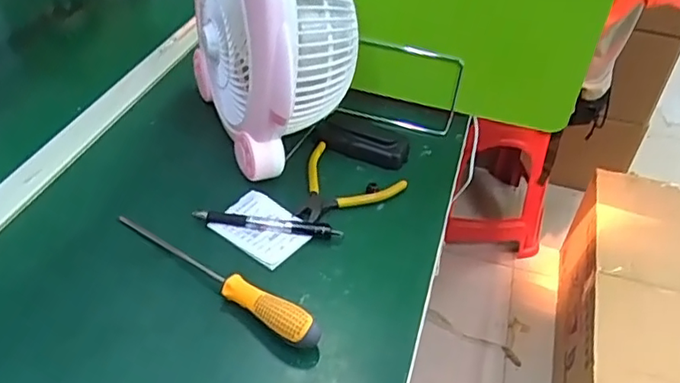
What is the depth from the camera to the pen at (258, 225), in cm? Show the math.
Edge pixels: (192, 215), (342, 233)
Physical size parallel to the image plane ≈ 14.8 cm
Size in the image = √((342 - 192)² + (233 - 215)²) = 151 px
Focal length ≈ 590 px
Distance = focal length × physical size / size in the image = 590 × 14.8 / 151 = 57.8 cm
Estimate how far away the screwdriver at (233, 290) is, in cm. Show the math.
Edge pixels: (123, 216), (308, 348)
Physical size parallel to the image plane ≈ 20.3 cm
Size in the image = √((308 - 123)² + (348 - 216)²) = 227 px
Distance = focal length × physical size / size in the image = 590 × 20.3 / 227 = 52.8 cm
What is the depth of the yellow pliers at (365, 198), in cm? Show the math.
Edge pixels: (315, 146), (405, 189)
Physical size parallel to the image plane ≈ 10.6 cm
Size in the image = √((405 - 315)² + (189 - 146)²) = 100 px
Distance = focal length × physical size / size in the image = 590 × 10.6 / 100 = 62.5 cm
